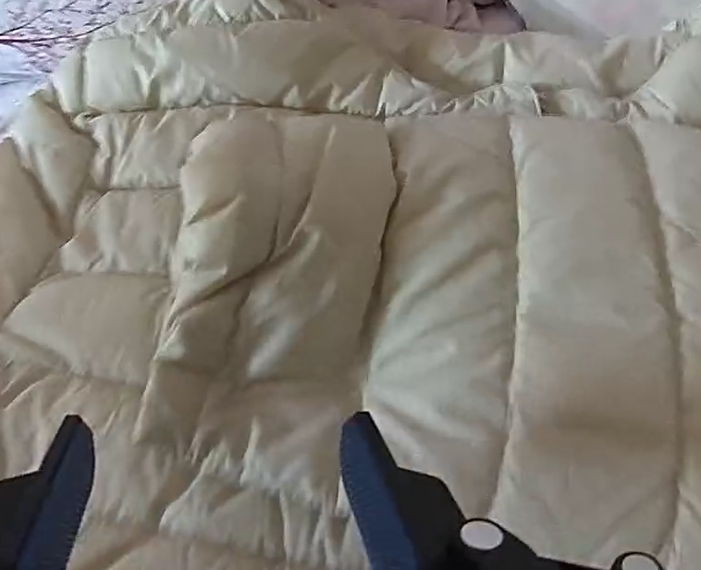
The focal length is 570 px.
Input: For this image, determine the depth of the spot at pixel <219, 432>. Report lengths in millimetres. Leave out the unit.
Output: 161
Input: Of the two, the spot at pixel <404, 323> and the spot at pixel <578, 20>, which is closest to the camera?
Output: spot at pixel <404, 323>
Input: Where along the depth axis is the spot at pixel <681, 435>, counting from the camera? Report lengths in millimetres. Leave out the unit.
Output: 147
